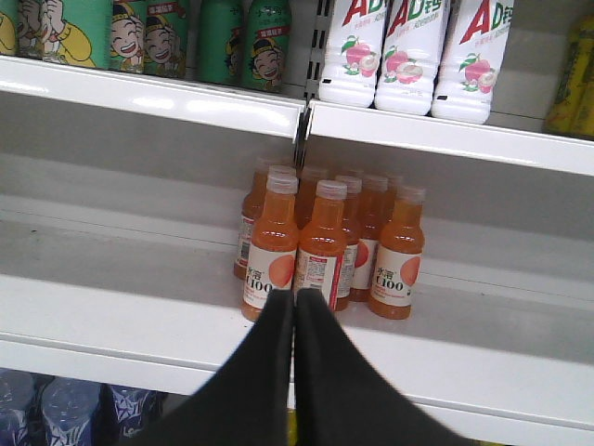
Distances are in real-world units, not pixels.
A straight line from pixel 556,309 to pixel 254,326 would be 86.2 centimetres long.
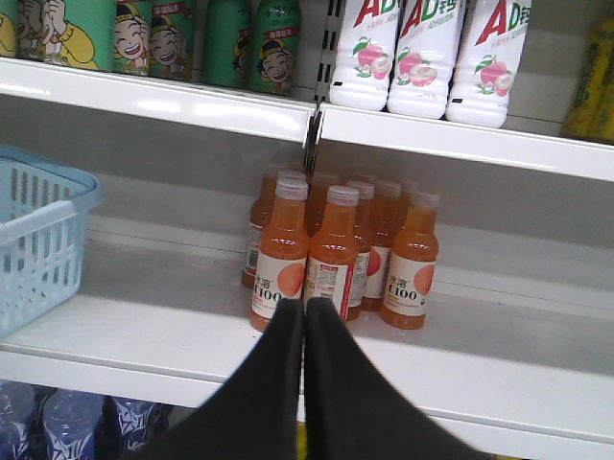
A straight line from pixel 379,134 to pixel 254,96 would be 19.6 centimetres long.
